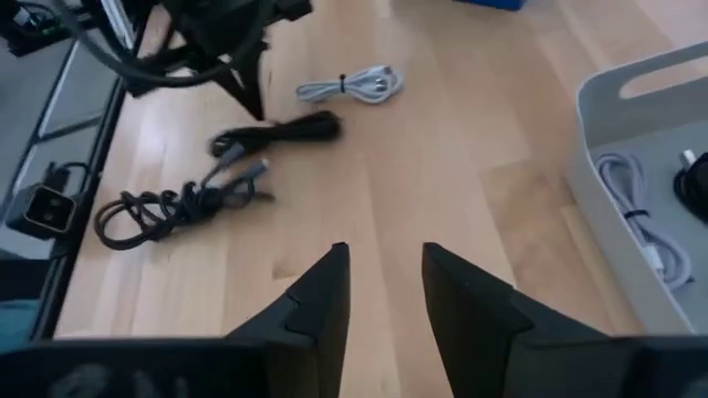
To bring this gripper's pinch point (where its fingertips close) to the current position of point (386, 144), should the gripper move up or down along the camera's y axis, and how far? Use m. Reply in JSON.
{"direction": "up", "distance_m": 0.069}

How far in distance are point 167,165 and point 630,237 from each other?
0.427 m

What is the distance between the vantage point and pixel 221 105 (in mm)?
432

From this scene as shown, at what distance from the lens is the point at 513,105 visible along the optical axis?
31.6cm

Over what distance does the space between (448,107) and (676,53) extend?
16.0 cm

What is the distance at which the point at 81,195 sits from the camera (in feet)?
1.356

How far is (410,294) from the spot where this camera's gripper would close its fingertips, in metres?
0.169

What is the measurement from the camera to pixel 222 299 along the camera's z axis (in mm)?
308

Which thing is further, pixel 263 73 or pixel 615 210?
pixel 263 73

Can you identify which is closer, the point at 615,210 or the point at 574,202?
the point at 615,210

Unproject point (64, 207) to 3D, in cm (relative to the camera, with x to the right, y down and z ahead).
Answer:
(-31.7, 0.9, 39.1)

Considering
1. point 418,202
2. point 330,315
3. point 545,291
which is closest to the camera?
point 330,315

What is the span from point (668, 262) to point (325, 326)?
0.248 metres

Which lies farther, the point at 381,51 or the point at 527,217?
the point at 381,51

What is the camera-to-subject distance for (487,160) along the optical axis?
29.9 centimetres

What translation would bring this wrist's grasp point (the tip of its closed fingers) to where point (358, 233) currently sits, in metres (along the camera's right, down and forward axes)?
(-0.006, 0.011, 0.192)

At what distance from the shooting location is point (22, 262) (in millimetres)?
397

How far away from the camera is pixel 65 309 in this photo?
352 mm

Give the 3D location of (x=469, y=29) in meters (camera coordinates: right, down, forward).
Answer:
(0.122, -0.177, 0.373)

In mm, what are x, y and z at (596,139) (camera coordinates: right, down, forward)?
(183, -44, 268)

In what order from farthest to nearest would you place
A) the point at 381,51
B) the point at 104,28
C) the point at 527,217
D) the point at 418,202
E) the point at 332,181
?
the point at 104,28, the point at 381,51, the point at 332,181, the point at 418,202, the point at 527,217

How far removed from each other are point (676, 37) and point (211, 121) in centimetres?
46.0

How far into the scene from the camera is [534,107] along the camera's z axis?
0.310 metres

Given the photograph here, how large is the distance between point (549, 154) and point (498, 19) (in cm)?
17.1

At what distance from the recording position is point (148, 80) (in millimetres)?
271

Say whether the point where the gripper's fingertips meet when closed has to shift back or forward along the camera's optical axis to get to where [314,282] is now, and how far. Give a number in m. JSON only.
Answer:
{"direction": "back", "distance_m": 0.033}

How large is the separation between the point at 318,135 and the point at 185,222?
15.5 cm
